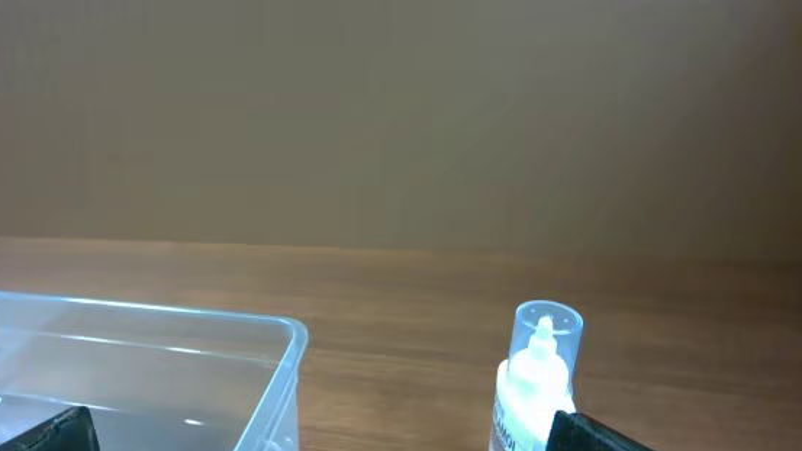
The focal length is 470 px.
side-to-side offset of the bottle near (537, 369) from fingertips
Right: 9.6 centimeters.

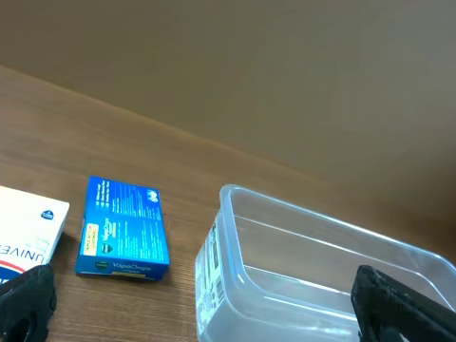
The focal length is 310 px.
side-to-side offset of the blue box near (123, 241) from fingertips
Left: 7.6 centimeters.

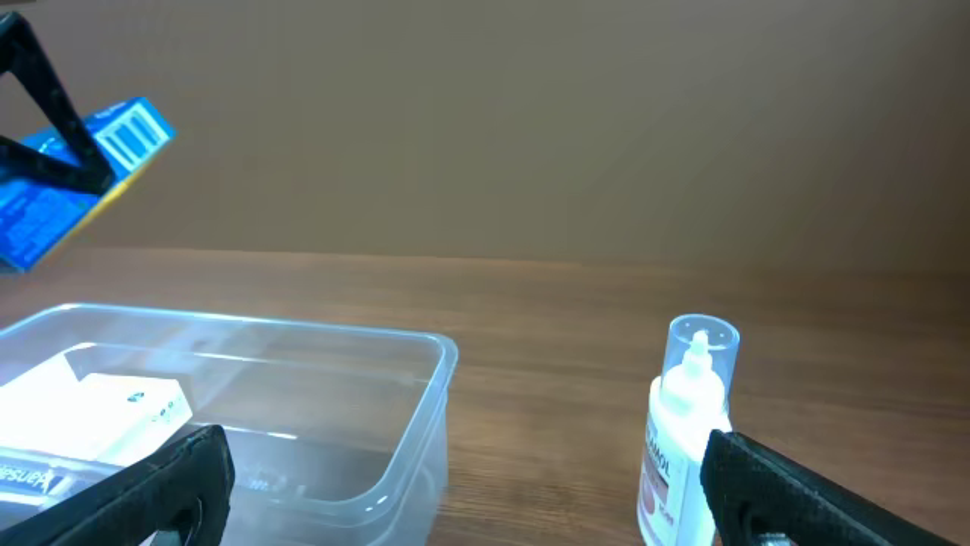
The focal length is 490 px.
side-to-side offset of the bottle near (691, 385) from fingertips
Right: 9.6 centimeters.

